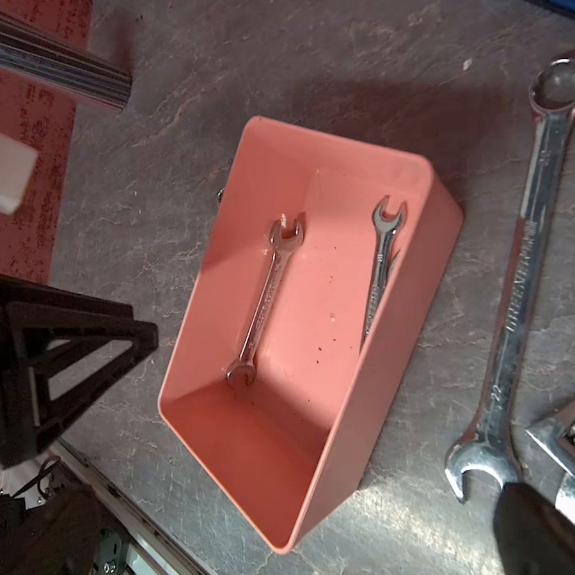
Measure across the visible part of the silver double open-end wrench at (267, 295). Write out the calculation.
Real span: about 13.8 cm
Edge pixels: (239, 389), (286, 236)
Span in pixels = sqrt((286 - 239)^2 + (389 - 236)^2) = 160 px
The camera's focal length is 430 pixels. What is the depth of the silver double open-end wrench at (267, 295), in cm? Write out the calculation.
Depth = focal length * real span / span in pixels = 430 * 13.8 / 160 = 37.1 cm
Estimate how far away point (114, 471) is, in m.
0.530
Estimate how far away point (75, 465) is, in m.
0.590
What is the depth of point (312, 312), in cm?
36.3
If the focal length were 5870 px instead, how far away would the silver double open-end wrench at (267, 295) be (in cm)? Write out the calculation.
Depth = focal length * real span / span in pixels = 5870 * 13.8 / 160 = 506.3 cm
